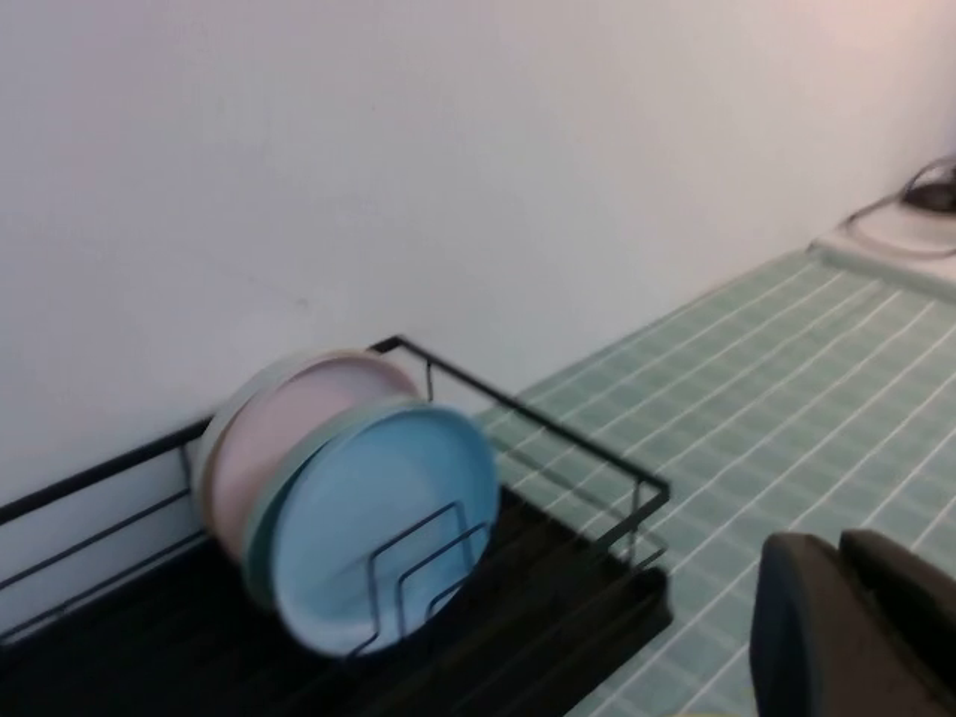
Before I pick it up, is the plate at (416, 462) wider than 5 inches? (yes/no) yes
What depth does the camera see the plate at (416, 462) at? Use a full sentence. The depth of the plate at (416, 462) is 24.1 inches.
